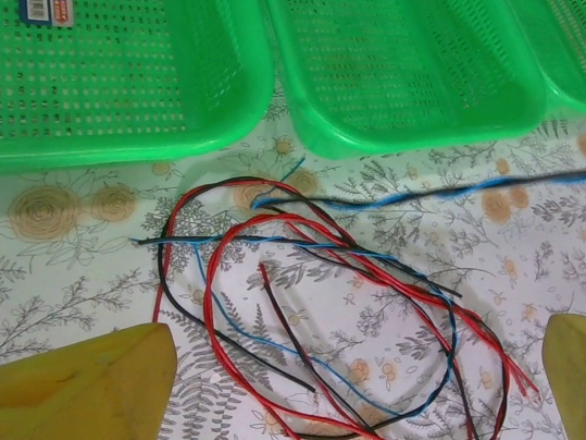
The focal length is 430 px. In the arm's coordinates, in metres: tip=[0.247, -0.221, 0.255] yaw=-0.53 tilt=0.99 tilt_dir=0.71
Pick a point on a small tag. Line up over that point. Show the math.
Small tag: at (46, 1)
Going straight down, the gripper lands at: (206, 378)
Error right in the picture: about -0.162 m
Error up in the picture: about 0.270 m
Picture right, in the arm's axes = (cos(yaw), sin(yaw)) = (cos(-0.53), sin(-0.53)) = (0.863, -0.506)
Picture up, in the arm's axes = (-sin(yaw), cos(yaw)) = (0.506, 0.863)
Move = error right * picture right + error up * picture up = -0.162 * (0.863, -0.506) + 0.270 * (0.506, 0.863) = (-0.003, 0.315) m
Target = tip + move = (0.247, -0.221) + (-0.003, 0.315) = (0.244, 0.094) m
Length of the move = sqrt((-0.003)^2 + 0.315^2) = 0.315 m
Lined up to begin with (within 0.02 m)? 0.315 >= 0.02, so no
